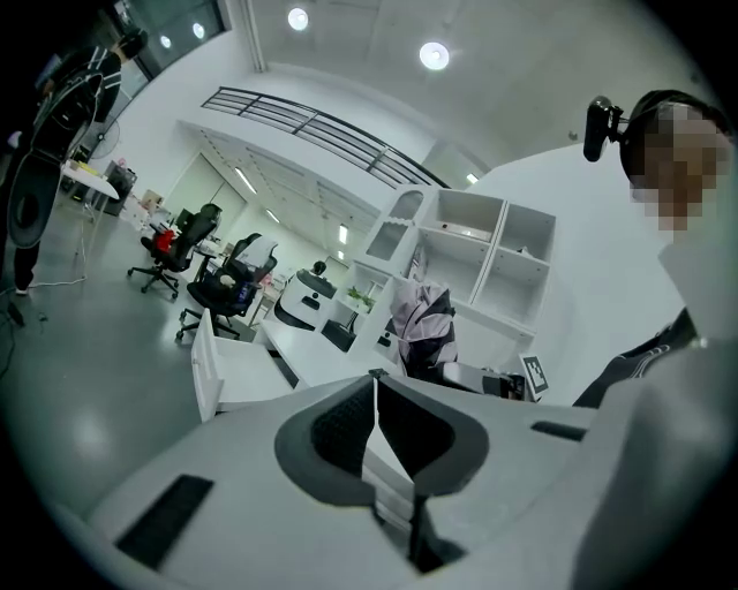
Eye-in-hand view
| the spot at pixel column 340, row 262 rearward offset from the spot at pixel column 276, row 144 | 333 cm. |
| the spot at pixel column 371, row 303 z-depth | 93 cm. |
| camera-to-spot at pixel column 389, row 130 distance | 266 cm. |
| nearest pick (the spot at pixel column 406, row 234, the spot at pixel column 231, row 285) | The spot at pixel column 406, row 234. |
| Distance (the spot at pixel column 371, row 303, the spot at pixel column 406, row 234) | 42 cm. |
